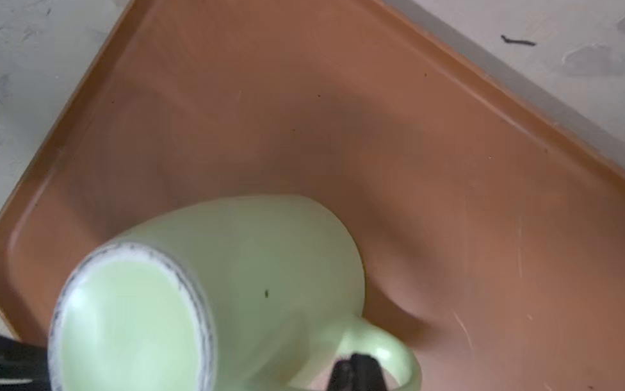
closer: the point at (351,365) or the point at (40,69): the point at (351,365)
camera range to the point at (328,147): 22 cm
closer to viewer the point at (99,329) vs the point at (408,111): the point at (99,329)
nearer the camera, the point at (523,232) or the point at (32,125): the point at (523,232)
line length the point at (523,232) to the point at (99,329): 16 cm
